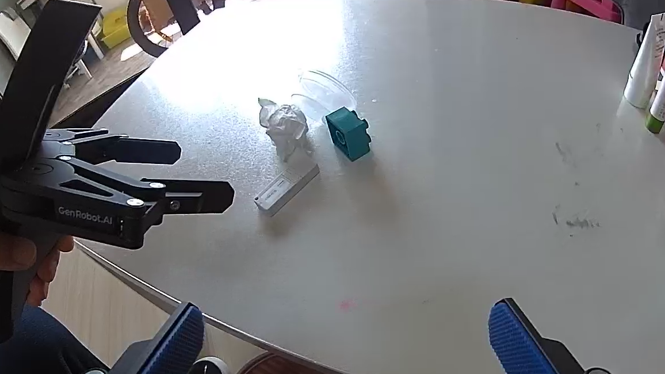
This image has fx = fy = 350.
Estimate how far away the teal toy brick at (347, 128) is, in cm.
28.4
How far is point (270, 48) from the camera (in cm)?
45.5
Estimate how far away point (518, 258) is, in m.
0.213
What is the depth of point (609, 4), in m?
0.695
